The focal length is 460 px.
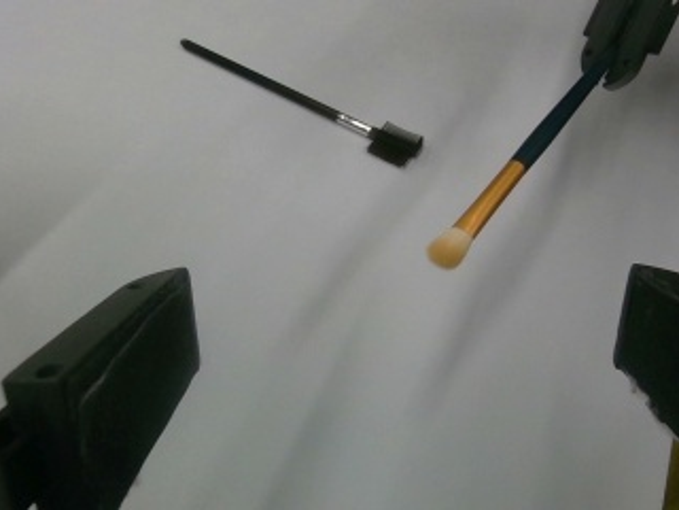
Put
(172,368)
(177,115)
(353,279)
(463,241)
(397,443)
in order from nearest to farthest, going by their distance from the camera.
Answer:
(172,368) < (463,241) < (397,443) < (353,279) < (177,115)

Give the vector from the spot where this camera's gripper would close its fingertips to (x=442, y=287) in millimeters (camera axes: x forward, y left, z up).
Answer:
(99, -33, -8)

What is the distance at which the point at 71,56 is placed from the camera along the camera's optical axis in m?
0.276

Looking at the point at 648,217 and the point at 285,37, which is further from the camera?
the point at 285,37

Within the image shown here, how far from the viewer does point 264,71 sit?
0.924 feet

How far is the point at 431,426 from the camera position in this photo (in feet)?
0.590

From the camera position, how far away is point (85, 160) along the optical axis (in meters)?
0.238

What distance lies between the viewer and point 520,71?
0.300 meters

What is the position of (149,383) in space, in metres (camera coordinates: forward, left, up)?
(0.075, 0.030, -0.020)

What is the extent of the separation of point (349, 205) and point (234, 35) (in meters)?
0.150

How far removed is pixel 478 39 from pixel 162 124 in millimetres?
217

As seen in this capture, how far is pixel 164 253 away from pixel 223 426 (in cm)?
8.3

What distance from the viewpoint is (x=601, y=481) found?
0.172m

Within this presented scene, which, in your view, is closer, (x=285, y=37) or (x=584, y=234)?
(x=584, y=234)

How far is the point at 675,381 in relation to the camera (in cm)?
7.3

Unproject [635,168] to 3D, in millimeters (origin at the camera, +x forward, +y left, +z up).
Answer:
(260, -174, 50)

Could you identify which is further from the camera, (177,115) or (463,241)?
(177,115)

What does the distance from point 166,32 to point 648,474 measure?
1.129 ft

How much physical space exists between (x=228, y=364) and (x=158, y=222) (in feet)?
0.260

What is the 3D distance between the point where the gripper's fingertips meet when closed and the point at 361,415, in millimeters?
88

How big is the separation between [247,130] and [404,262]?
11.5 cm

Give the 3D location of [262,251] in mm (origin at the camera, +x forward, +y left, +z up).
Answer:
(217, 36, 1)

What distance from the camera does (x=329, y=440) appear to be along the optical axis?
175mm

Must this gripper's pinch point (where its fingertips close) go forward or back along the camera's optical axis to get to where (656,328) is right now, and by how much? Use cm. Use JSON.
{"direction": "back", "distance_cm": 3.6}

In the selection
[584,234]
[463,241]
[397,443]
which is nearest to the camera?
[463,241]

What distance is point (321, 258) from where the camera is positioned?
217mm

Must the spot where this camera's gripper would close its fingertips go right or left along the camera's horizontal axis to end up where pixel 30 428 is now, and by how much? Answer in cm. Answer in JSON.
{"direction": "left", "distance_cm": 5.4}
